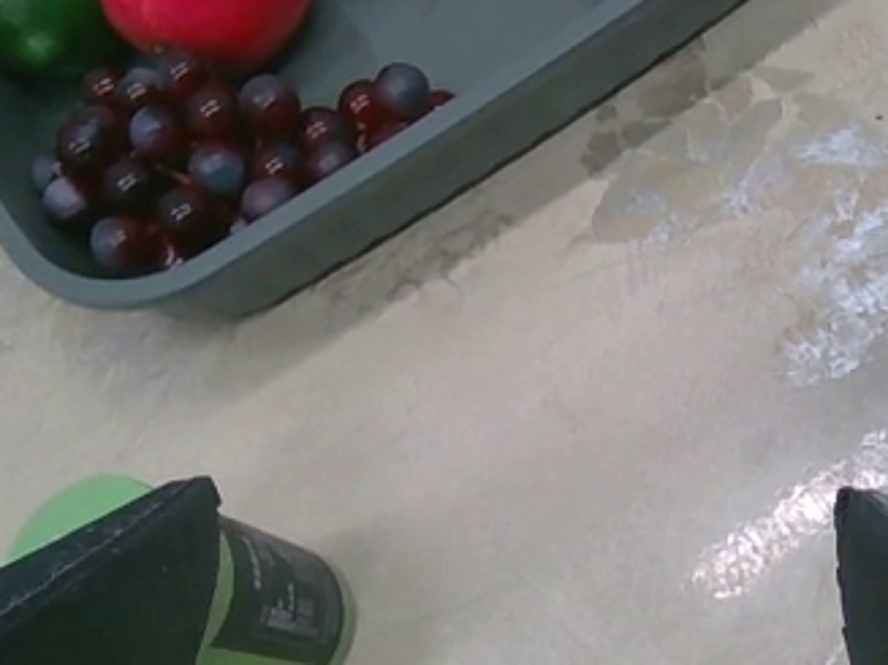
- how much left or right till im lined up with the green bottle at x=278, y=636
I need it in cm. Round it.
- left 8 cm
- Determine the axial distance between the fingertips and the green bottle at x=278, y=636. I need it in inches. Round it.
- roughly 2 in
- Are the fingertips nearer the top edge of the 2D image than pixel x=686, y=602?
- yes
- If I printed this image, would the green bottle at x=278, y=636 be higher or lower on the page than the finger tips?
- lower
